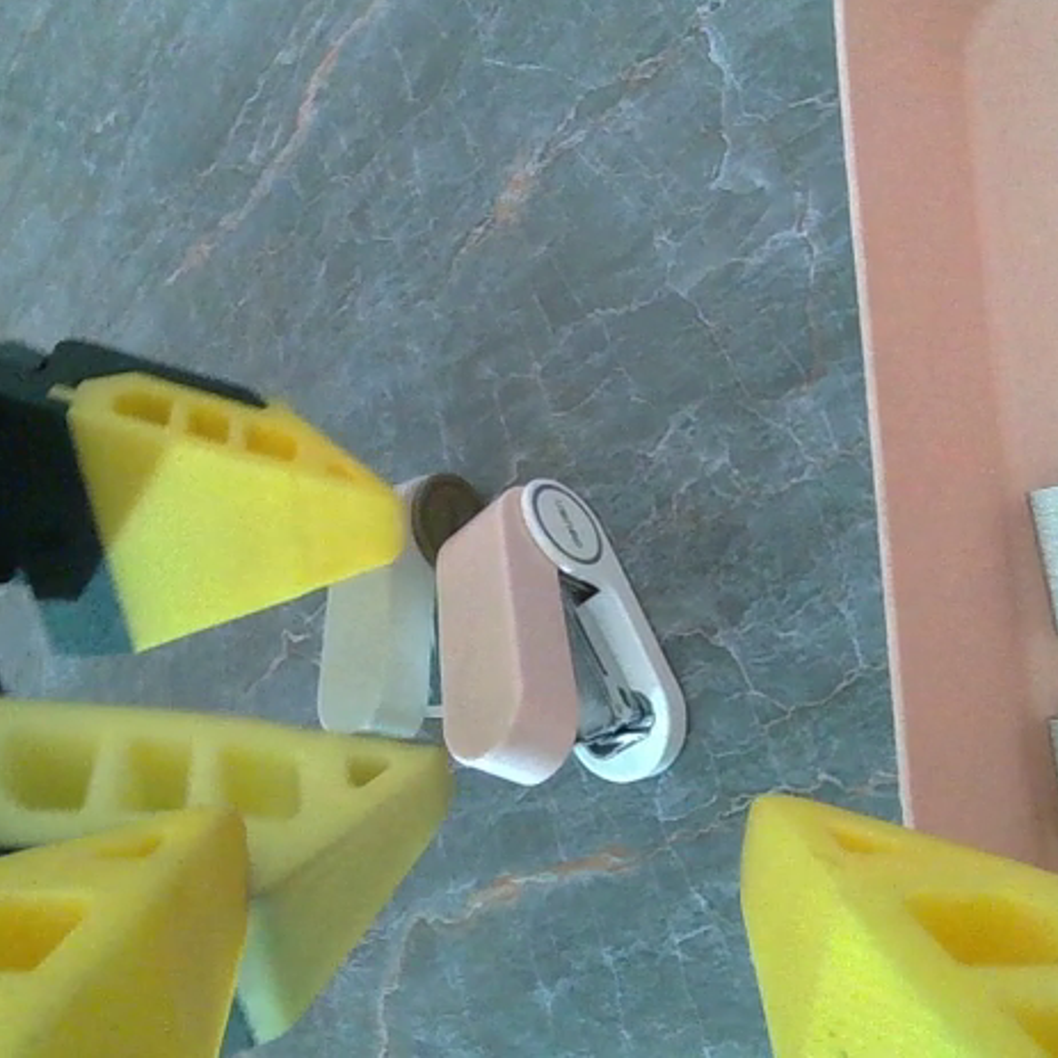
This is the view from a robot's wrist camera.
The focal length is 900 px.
I'm curious how wide the stapler located at (554, 668) is.
=> 44 millimeters
Tell me how far into the scene the stapler located at (554, 668) sits, measured from the camera.
=> 168 millimeters
Estimate the true distance between the stapler located at (554, 668) and the salmon-pink rectangular tray located at (1029, 103).
=> 130 millimeters
